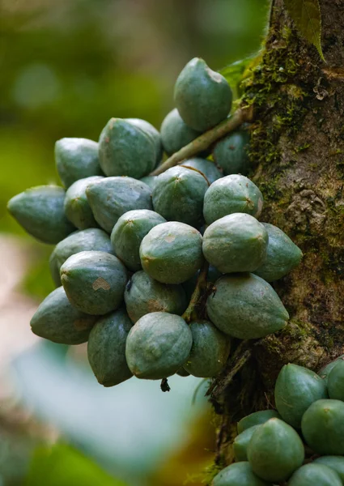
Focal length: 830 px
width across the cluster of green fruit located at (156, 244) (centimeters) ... 17
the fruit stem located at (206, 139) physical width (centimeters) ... 1
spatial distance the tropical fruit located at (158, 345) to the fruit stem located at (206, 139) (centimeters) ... 17
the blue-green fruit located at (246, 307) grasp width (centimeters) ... 4
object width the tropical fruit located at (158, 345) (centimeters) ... 4
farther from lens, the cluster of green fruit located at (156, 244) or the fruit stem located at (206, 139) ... fruit stem
